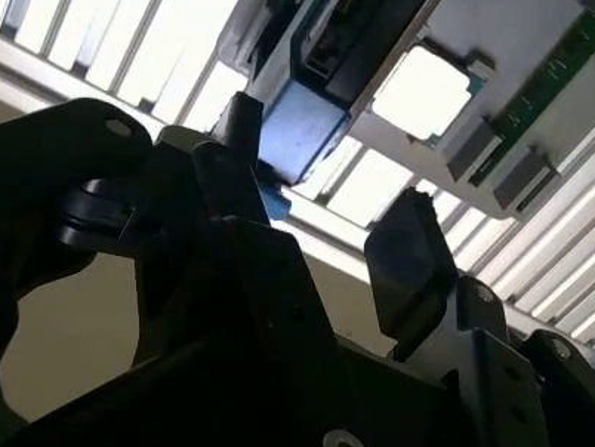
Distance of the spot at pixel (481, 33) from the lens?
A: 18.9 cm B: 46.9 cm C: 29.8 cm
C: 29.8 cm
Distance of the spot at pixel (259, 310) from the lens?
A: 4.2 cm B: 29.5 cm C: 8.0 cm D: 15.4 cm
C: 8.0 cm
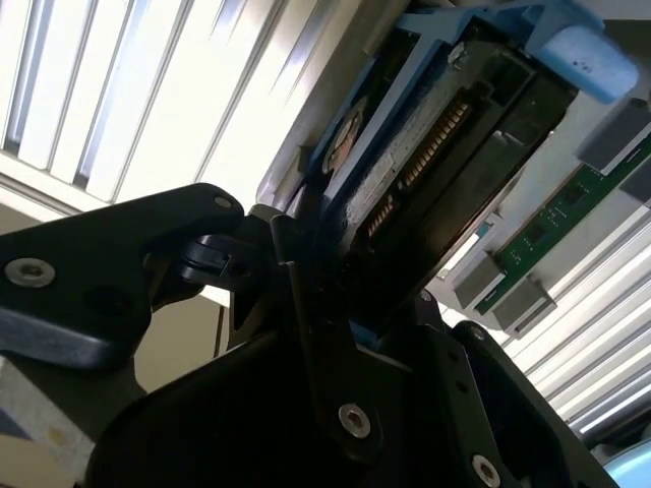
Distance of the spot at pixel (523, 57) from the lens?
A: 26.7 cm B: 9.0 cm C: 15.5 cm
B: 9.0 cm
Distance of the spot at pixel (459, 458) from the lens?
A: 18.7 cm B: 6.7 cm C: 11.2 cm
B: 6.7 cm
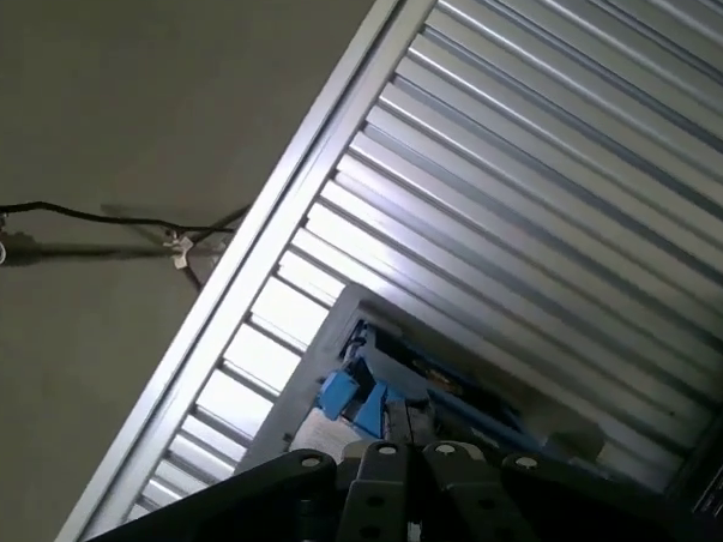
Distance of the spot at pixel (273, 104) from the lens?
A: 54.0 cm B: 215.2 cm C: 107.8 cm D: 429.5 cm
C: 107.8 cm
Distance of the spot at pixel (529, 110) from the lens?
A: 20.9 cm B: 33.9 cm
B: 33.9 cm
